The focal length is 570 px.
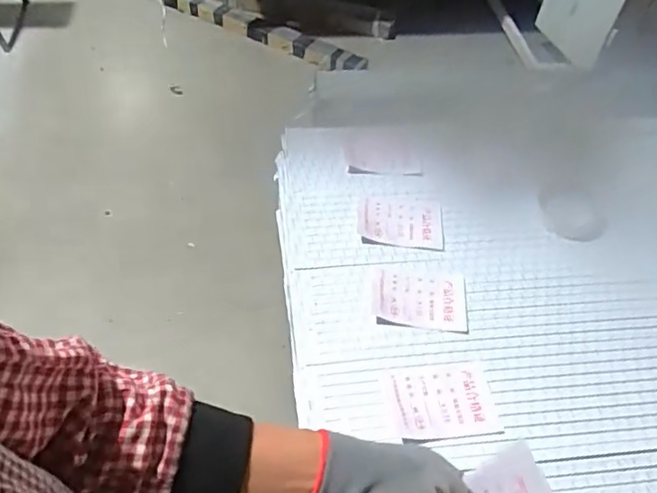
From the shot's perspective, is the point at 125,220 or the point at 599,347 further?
the point at 125,220

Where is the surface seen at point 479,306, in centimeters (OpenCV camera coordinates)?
(16.9, 6.6, 63.2)

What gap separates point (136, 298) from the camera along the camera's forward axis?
5.657ft

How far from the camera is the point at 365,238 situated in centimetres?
67.6

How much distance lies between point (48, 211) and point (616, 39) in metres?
2.21

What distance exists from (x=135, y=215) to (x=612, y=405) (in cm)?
161.2

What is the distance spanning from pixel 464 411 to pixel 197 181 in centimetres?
158.4

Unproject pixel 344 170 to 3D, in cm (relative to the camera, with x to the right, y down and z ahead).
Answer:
(2.1, -9.9, 74.4)

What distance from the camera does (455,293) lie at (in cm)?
63.8

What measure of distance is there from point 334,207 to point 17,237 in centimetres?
148.7

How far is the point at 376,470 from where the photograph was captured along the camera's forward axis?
0.40 m

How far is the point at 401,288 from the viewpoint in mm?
641

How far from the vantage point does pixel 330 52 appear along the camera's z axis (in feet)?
7.95

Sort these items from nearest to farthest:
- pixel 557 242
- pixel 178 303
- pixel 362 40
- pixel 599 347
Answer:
1. pixel 599 347
2. pixel 557 242
3. pixel 178 303
4. pixel 362 40

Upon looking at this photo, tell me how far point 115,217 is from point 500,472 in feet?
5.41

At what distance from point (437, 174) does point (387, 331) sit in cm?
24.8

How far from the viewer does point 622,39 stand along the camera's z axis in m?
2.25

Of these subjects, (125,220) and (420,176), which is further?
(125,220)

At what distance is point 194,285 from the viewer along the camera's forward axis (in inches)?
69.45

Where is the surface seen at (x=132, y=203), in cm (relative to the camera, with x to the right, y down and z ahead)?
(-65.1, -14.4, 188.7)

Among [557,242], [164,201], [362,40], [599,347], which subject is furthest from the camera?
[362,40]

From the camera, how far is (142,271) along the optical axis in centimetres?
177.3

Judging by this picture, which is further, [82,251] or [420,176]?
[82,251]
